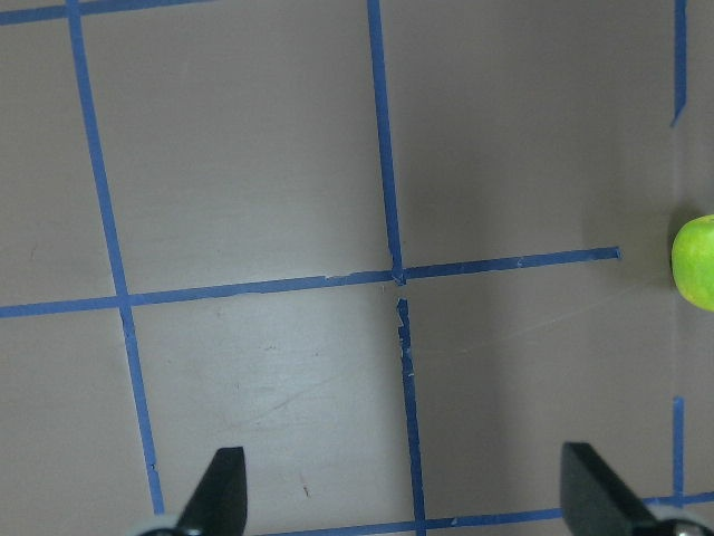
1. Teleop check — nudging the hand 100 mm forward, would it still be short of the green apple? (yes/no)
yes
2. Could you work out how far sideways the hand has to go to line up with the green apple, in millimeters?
right by 245 mm
